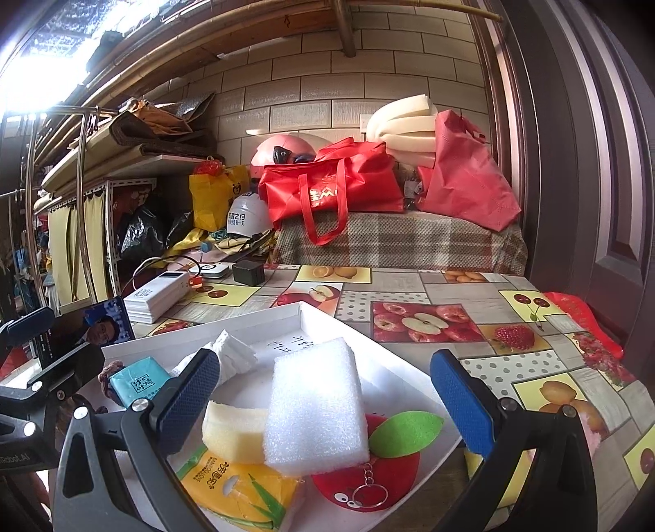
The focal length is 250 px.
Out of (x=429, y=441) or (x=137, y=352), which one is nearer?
(x=429, y=441)

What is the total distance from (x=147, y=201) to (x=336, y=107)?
903 millimetres

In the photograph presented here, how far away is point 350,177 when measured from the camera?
2.049 ft

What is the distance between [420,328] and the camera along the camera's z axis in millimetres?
326

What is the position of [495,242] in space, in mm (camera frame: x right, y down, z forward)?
(447, -90, 545)

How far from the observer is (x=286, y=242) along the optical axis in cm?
73.1

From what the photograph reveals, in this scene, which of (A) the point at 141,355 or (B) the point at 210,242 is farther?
(B) the point at 210,242

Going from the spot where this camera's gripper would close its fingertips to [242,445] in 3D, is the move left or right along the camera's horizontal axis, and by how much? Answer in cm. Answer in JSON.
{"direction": "left", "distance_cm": 4.7}

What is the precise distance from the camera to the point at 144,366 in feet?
0.535

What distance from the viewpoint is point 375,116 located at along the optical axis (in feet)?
2.151

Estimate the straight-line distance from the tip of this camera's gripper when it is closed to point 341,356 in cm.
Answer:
2.8

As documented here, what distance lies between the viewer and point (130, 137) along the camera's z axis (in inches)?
20.80

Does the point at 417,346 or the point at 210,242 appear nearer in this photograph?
the point at 417,346

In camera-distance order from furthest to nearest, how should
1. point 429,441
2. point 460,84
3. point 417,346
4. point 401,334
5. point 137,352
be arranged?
point 460,84 > point 401,334 > point 417,346 > point 137,352 > point 429,441

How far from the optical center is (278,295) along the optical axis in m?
0.451

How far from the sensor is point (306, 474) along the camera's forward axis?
3.77 inches

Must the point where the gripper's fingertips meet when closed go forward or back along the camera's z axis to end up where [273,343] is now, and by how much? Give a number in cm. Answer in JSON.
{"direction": "forward", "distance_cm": 16.8}

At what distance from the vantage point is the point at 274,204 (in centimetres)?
69.5

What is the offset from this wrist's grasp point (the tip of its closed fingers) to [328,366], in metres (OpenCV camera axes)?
(0.001, 0.017, 0.017)

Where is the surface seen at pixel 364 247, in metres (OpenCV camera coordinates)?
(0.109, -0.080, 0.678)

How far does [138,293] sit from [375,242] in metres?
0.569

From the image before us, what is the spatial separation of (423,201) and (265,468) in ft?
2.475

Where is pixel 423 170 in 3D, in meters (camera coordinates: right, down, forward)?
(0.313, -0.337, 0.706)

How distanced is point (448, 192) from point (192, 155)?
0.897m

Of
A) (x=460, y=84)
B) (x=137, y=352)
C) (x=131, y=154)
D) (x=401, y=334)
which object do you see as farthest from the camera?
(x=460, y=84)

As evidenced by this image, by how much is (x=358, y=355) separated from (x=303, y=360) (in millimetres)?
101

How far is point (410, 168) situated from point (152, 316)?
823mm
